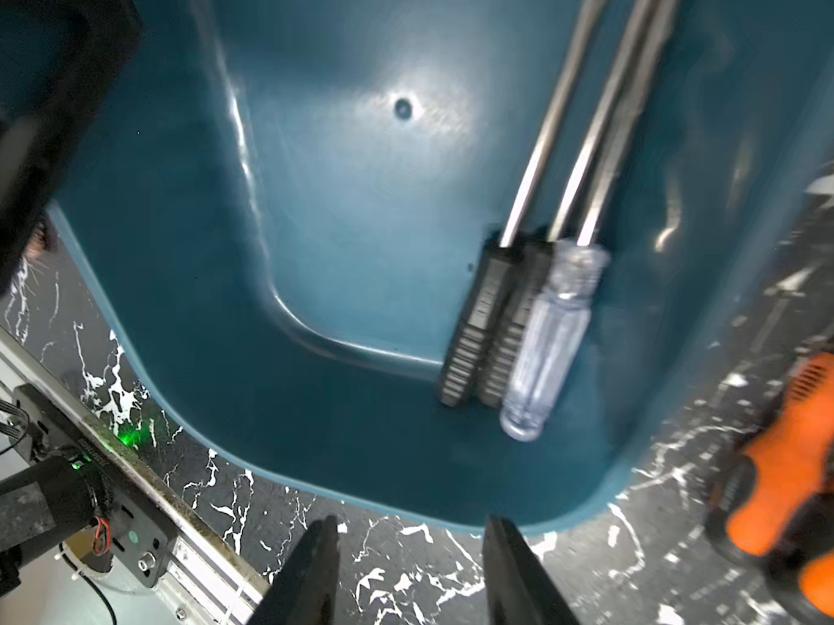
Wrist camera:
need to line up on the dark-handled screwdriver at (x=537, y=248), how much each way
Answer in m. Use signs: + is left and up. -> -0.045, +0.037
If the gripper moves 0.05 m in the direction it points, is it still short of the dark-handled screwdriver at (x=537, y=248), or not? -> yes
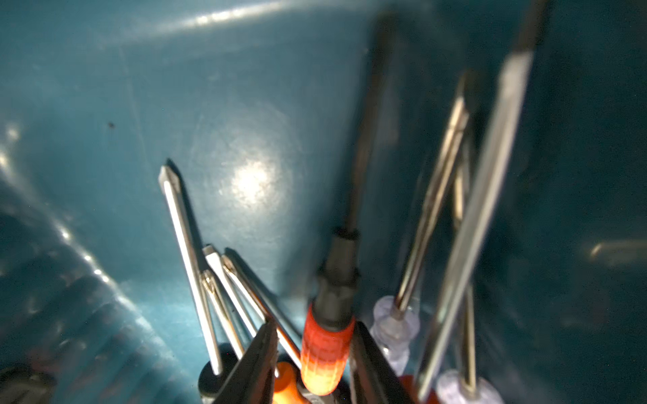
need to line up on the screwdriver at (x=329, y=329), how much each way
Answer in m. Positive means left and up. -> -0.005, +0.012
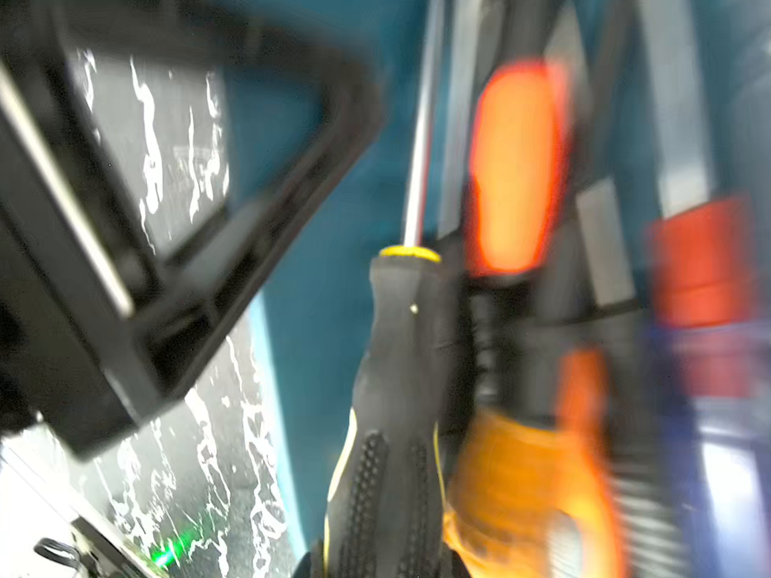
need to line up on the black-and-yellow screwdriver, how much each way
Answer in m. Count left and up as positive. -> +0.003, +0.014
